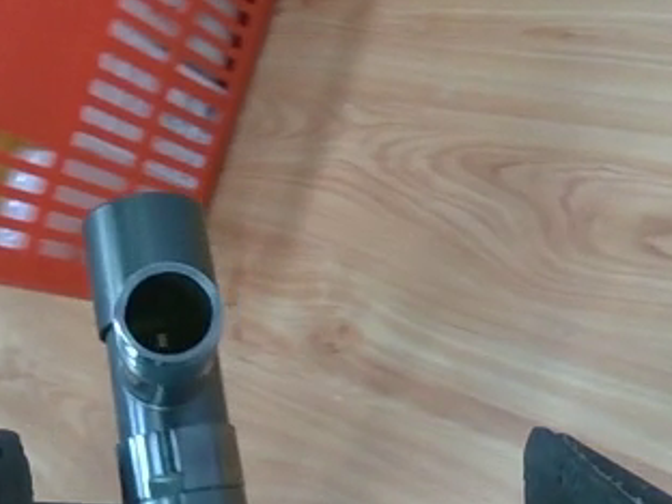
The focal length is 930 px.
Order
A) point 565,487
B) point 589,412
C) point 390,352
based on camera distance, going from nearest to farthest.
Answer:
point 565,487, point 589,412, point 390,352

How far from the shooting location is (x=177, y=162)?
540 millimetres

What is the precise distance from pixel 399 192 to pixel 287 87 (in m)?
0.12

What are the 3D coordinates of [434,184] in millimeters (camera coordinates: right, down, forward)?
(47, -32, 463)

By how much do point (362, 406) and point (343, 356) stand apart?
0.03 m

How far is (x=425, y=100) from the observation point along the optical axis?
0.48m

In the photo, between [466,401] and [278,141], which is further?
[278,141]

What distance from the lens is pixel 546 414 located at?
38.6 cm

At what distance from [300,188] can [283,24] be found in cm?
11.6

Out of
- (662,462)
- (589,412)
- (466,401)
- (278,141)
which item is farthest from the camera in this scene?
(278,141)

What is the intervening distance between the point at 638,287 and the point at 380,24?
222mm

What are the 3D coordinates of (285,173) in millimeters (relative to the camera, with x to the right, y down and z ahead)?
(-30, -44, 537)

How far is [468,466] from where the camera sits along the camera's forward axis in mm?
402

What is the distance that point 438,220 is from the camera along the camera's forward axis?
45.5 centimetres

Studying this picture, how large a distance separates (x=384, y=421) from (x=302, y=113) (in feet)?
0.64

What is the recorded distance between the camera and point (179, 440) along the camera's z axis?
0.638 ft

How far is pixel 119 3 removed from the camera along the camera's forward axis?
49.0cm

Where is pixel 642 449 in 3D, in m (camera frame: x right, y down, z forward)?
(0.117, 0.076, 0.356)

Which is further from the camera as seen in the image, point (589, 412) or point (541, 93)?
point (541, 93)

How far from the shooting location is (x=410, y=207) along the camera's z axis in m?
0.47

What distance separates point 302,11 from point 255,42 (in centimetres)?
3.4

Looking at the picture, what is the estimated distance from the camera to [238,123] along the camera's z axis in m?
0.58

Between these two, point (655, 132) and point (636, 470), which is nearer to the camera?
point (636, 470)
